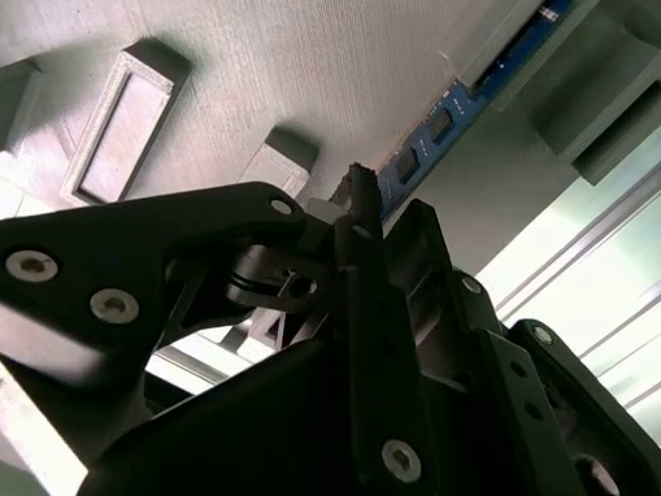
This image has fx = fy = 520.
Is point column 422, row 46 nearer than 8 inches to the camera or not? -> yes
Is point column 178, row 168 nearer than 10 inches to the camera or not? -> yes
Is point column 433, row 457 nearer than 1 inch to the camera or not? -> no
